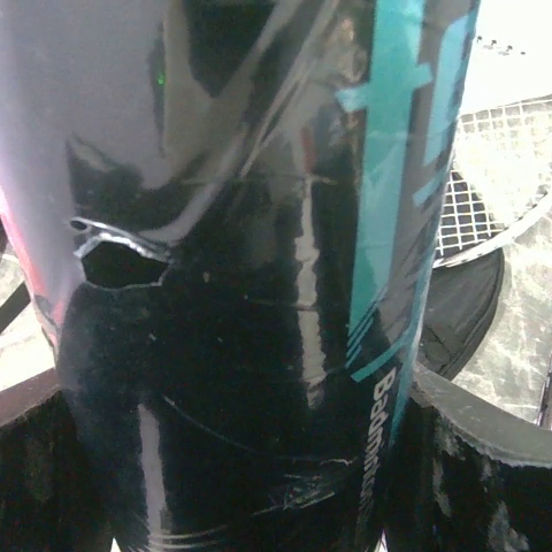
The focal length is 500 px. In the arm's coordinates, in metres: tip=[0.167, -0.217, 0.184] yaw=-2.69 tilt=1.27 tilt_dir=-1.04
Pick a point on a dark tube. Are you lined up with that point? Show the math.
Dark tube: pixel (248, 289)
Where the gripper would land, going straight down: (254, 337)
Offset right in the image ≈ 0.024 m
Offset up in the image ≈ -0.017 m, ignoring height (the point only appears above the landing spot because of the viewpoint)
Image right, in the arm's axes = (cos(yaw), sin(yaw)) = (cos(-2.69), sin(-2.69)) = (-0.900, -0.436)
Image up, in the arm's axes = (-sin(yaw), cos(yaw)) = (0.436, -0.900)
Move = offset right × image right + offset up × image up = 0.024 × (-0.900, -0.436) + (-0.017) × (0.436, -0.900) = (-0.029, 0.005) m
Target = tip + move = (0.167, -0.217) + (-0.029, 0.005) = (0.138, -0.212) m
Distance to move = √((-0.029)² + 0.005²) = 0.029 m
Lined up (within 0.02 m)? 0.029 ≥ 0.02, so no
